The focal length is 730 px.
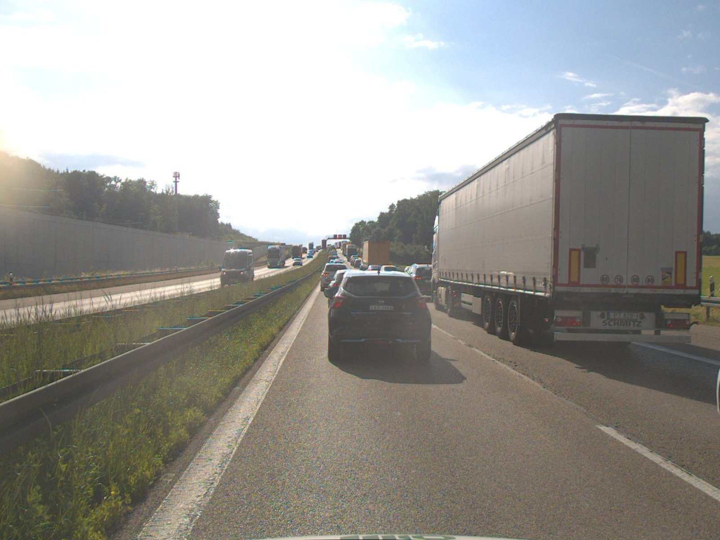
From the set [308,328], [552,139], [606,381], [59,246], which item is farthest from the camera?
[59,246]

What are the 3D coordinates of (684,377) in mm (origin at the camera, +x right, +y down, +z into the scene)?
(4714, 1488, 10571)

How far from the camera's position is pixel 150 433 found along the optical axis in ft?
19.2

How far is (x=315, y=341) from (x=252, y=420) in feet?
25.7

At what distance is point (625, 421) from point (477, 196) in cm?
1215

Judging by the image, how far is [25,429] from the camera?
434 centimetres

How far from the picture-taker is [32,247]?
59.6m

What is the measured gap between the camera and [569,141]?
1218cm

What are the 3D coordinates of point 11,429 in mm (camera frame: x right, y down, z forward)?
(-2049, 897, 4275)

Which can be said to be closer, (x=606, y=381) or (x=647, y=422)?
(x=647, y=422)

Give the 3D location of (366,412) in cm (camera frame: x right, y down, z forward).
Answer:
(7, 144, 773)

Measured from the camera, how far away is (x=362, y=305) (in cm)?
1173

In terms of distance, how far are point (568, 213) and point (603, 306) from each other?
3.38 metres

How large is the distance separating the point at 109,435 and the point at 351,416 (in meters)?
2.89

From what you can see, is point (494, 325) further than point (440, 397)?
Yes

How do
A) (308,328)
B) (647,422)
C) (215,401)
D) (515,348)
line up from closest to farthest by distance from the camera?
(647,422) → (215,401) → (515,348) → (308,328)

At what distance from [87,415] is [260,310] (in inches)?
526

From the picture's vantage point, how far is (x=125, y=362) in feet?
20.7

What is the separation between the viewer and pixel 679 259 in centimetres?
1225

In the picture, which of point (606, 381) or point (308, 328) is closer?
point (606, 381)

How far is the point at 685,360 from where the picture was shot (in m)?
12.4

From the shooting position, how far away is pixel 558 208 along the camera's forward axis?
1186 cm

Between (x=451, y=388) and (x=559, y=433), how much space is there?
105 inches
